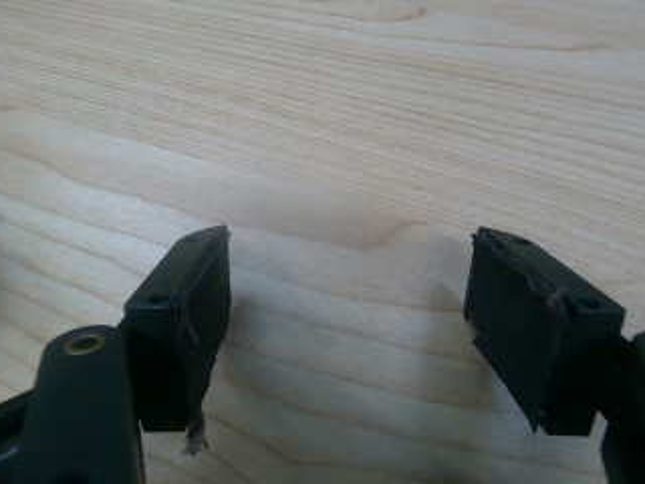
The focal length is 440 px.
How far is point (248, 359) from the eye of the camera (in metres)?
0.102

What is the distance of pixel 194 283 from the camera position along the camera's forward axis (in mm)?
72

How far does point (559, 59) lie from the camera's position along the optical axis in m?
0.160

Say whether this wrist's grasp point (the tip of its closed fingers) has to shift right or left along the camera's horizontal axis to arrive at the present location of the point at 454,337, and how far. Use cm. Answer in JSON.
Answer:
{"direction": "right", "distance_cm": 2.7}

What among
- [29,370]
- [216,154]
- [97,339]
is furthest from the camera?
[216,154]

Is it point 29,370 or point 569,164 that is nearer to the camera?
point 29,370

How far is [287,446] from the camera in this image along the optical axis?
93 mm

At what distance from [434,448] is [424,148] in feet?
0.279

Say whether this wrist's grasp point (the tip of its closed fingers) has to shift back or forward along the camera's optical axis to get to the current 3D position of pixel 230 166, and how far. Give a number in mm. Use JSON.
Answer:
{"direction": "forward", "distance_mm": 18}

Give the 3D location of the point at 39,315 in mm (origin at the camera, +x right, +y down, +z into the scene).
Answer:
(-70, 18, 105)

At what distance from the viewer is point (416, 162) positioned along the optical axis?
0.134 m

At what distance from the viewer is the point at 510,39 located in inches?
6.49

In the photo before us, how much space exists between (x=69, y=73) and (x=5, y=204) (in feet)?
0.185

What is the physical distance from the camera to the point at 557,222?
12.5 centimetres

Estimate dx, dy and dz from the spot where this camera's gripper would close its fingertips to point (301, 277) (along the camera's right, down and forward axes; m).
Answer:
(-0.010, 0.003, 0.001)

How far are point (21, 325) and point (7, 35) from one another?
0.122 m

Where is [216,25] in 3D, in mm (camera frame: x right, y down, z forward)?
(-41, -83, 165)

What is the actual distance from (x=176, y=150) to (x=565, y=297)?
111 mm

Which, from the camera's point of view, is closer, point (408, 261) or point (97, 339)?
point (97, 339)

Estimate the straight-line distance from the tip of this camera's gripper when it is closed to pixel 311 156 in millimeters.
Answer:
40

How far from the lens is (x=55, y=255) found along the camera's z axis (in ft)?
0.373

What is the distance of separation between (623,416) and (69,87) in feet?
0.564

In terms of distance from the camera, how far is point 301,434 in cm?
9.4

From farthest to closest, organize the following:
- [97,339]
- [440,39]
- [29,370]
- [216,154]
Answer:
[440,39] → [216,154] → [29,370] → [97,339]

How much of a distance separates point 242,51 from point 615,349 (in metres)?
0.145

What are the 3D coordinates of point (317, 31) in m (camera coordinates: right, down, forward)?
(-0.002, -0.079, 0.165)

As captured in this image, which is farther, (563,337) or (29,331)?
(29,331)
